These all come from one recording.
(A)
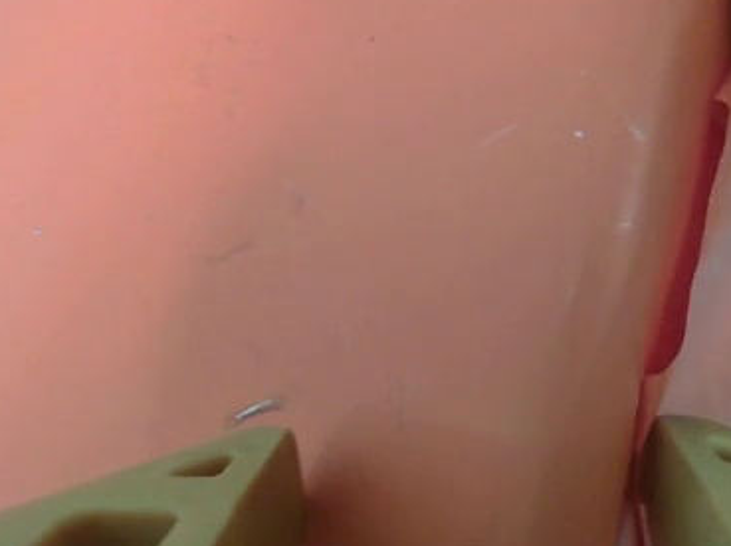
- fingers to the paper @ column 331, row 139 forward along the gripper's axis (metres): 0.028
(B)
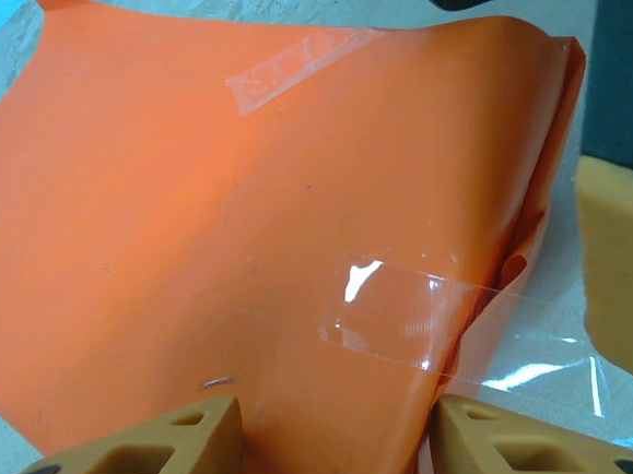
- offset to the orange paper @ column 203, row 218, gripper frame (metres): 0.036 to the left, 0.030 up and 0.041 forward
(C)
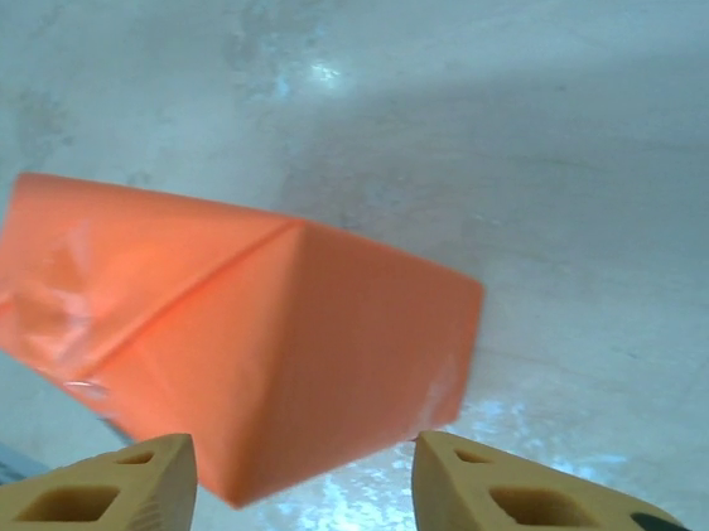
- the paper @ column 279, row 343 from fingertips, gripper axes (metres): 0.007 to the left, 0.005 up and 0.031 forward
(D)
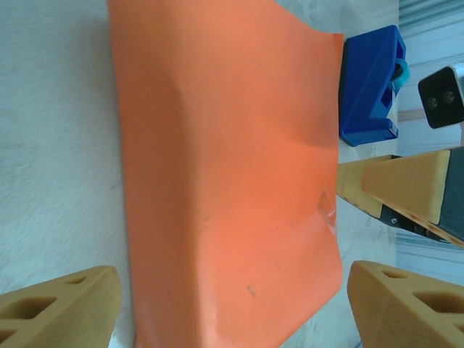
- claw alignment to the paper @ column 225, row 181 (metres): 0.003 to the left and 0.007 up
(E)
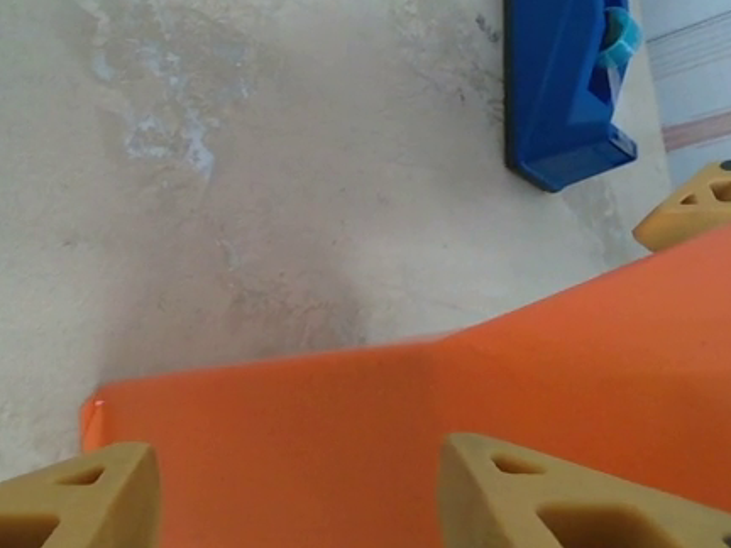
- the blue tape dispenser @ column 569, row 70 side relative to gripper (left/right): right
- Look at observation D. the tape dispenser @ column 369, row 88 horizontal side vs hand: right
